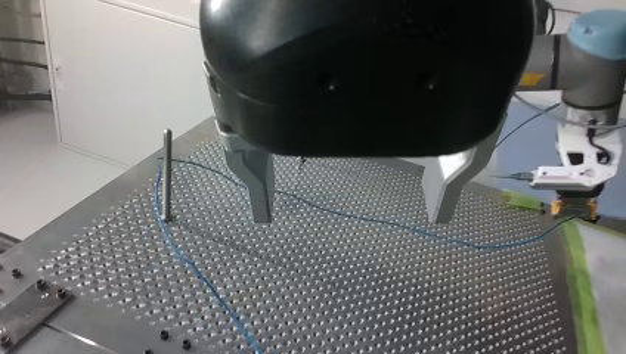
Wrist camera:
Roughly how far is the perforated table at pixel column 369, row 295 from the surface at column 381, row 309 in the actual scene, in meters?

0.028

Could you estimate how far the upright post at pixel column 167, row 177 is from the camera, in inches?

26.6

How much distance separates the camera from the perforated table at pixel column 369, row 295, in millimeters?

666

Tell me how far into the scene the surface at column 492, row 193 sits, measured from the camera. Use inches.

40.0

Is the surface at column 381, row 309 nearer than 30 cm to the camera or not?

no

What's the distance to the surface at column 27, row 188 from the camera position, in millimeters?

1746

